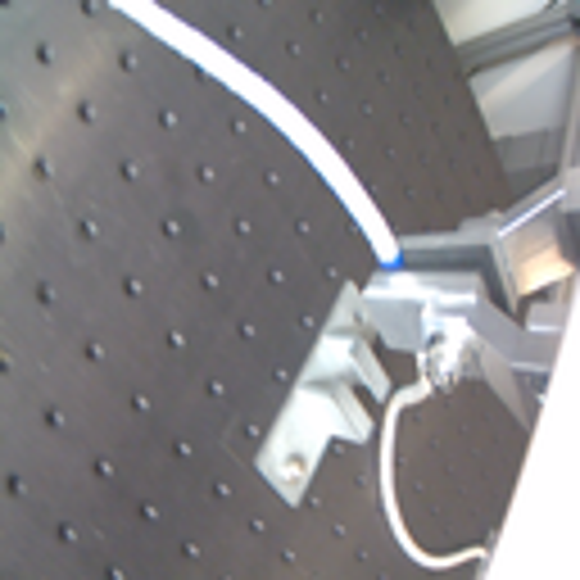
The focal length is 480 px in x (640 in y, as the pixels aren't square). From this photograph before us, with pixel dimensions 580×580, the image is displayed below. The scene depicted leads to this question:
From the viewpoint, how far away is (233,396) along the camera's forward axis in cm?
20.4

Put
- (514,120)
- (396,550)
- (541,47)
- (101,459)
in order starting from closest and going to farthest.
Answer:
(101,459)
(396,550)
(541,47)
(514,120)

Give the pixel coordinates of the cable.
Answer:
[274,115]

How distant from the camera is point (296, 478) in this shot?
0.722ft

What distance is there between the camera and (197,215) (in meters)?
0.194

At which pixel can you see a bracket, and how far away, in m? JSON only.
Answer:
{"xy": [319, 419], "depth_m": 0.228}

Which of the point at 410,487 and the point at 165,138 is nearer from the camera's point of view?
the point at 165,138

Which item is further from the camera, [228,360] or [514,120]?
[514,120]

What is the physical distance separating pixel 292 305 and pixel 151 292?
7.0 cm

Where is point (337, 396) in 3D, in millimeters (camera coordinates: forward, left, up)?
(205, -23, -35)

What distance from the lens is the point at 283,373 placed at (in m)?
0.221

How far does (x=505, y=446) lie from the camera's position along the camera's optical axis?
0.355 metres

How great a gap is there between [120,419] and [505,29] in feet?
3.401

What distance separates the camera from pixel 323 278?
0.237 m

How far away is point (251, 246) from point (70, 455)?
10.1cm

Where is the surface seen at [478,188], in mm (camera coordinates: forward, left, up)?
(329, -142, 56)

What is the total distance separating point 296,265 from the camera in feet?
0.741

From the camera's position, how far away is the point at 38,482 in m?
0.153

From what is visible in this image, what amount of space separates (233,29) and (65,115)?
0.085 meters
